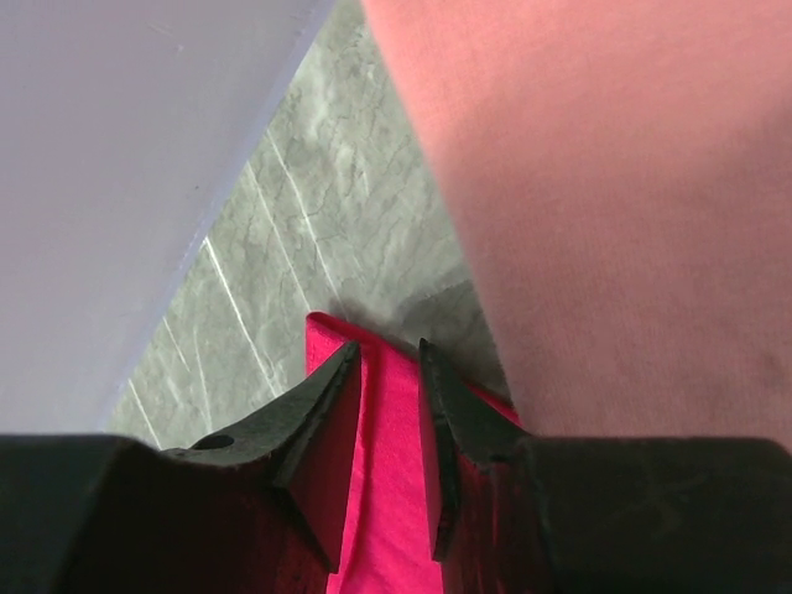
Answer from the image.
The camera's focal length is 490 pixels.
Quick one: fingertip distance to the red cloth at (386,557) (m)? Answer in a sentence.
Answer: Measured from the fingertips, the red cloth at (386,557) is 0.096 m away.
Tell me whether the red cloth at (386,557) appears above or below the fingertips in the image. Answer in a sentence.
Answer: In the image, the red cloth at (386,557) is below the fingertips.
